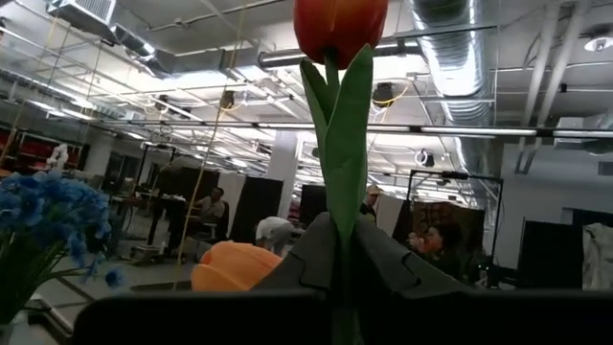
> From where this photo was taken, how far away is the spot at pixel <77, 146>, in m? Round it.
About 5.15 m
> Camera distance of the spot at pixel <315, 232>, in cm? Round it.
About 9 cm
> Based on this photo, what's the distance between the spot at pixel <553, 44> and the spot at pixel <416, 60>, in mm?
About 1267 mm
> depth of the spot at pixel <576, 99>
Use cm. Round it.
About 381 cm
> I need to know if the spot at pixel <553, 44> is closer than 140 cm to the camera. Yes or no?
No
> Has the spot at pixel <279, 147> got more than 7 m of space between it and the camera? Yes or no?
No
